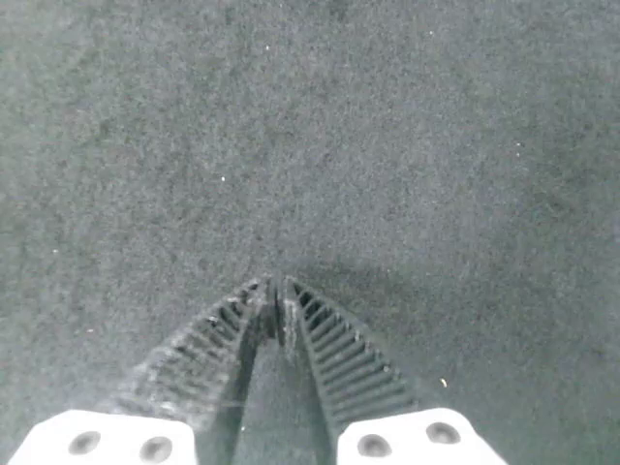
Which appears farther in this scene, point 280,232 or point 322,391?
point 280,232

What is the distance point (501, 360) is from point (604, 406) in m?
0.035

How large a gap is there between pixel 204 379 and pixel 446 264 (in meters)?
0.083

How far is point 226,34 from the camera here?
0.145 m

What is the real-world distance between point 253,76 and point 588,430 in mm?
154

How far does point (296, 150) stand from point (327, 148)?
0.010 m

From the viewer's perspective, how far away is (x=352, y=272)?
0.451ft

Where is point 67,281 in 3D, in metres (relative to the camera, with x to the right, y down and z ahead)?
(-0.074, 0.017, 0.137)

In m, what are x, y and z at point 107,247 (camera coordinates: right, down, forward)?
(-0.062, 0.007, 0.139)

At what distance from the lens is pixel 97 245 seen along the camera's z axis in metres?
0.139

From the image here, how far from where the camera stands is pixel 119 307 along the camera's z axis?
0.449 ft

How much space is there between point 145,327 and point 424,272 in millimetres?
88

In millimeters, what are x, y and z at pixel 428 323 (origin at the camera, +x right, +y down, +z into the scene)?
(38, 30, 137)

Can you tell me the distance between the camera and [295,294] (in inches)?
4.87

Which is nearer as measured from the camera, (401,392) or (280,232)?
(401,392)

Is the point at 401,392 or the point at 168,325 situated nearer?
the point at 401,392

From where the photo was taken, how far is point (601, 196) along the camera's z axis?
0.142 m

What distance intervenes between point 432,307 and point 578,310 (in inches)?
1.82

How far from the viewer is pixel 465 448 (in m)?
0.074

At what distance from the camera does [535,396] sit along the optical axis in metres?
0.136

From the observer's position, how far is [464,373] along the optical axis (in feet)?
0.444
